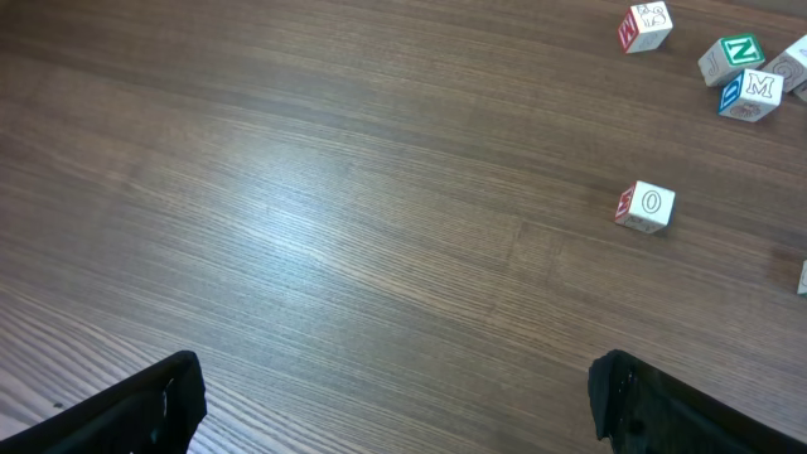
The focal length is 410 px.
Query: Align with the pale numbered cube at 752,92: left or right?
Result: Right.
Query: Give the depth of the pale numbered cube at 752,92 relative to the camera. Round it.
Result: 34 cm.
Query: Up or down, in the image from the gripper's camera, to point the fingers at the pale numbered cube at 752,92?
Result: Up.
